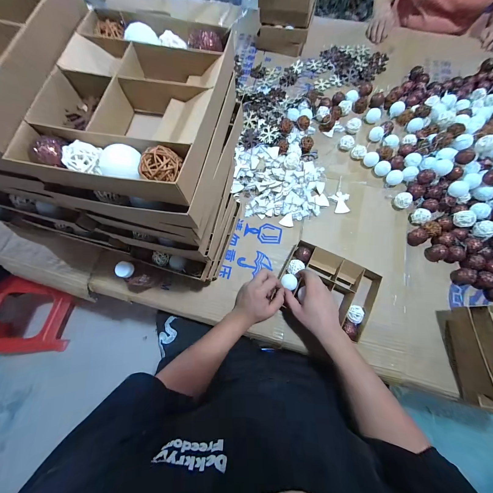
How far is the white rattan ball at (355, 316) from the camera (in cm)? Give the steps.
Endpoints: (359, 305), (351, 322)
True span: about 4.3 cm
Span in the image = sqrt((359 - 351)^2 + (322 - 305)^2) = 19 px
Focal length: about 220 px
Depth = focal length * true span / span in the image = 220 * 4.3 / 19 = 49.8 cm
